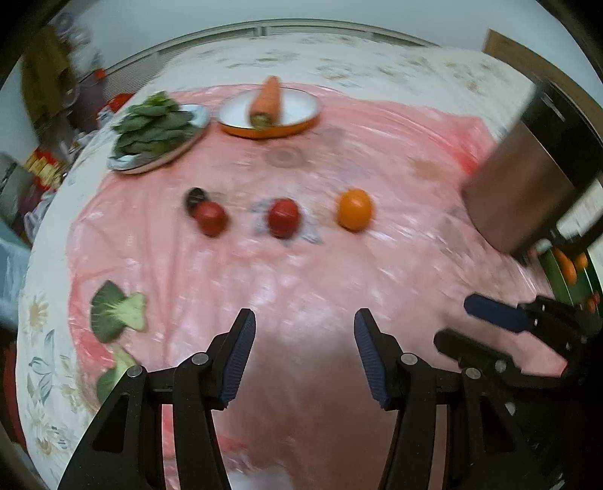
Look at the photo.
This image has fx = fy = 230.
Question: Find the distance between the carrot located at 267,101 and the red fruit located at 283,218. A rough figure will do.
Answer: Around 20 centimetres, point to point.

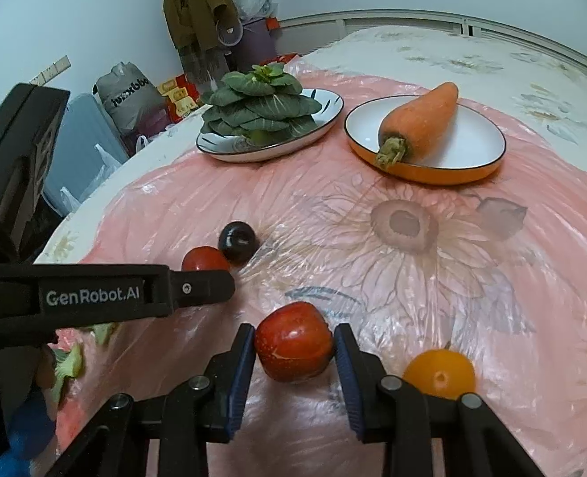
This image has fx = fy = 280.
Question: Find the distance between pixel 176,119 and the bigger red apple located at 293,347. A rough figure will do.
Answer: Around 168 centimetres, point to point.

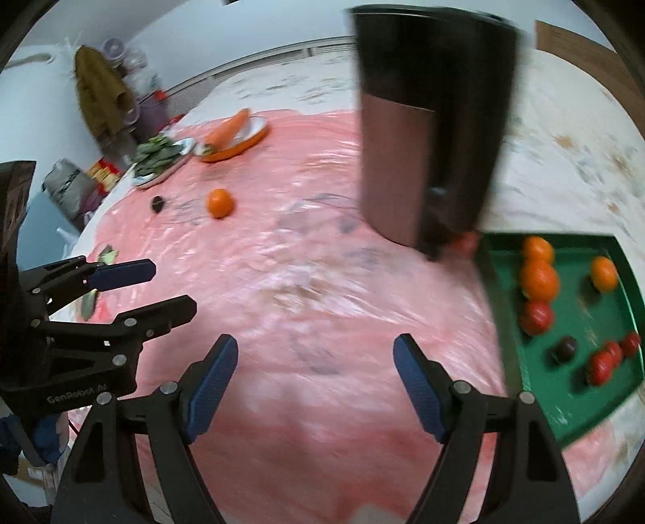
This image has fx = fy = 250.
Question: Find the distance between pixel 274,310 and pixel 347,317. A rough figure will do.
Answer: Around 7 centimetres, point to point.

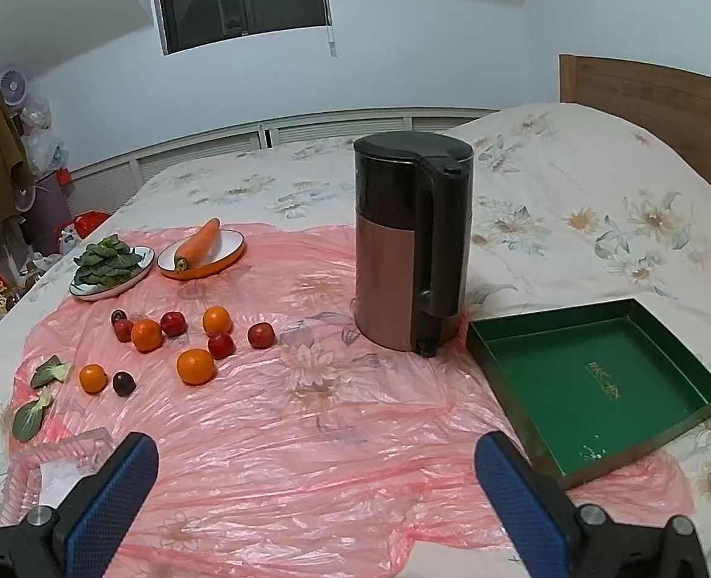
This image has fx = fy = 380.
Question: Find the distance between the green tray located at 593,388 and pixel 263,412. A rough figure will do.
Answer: Around 36 centimetres, point to point.

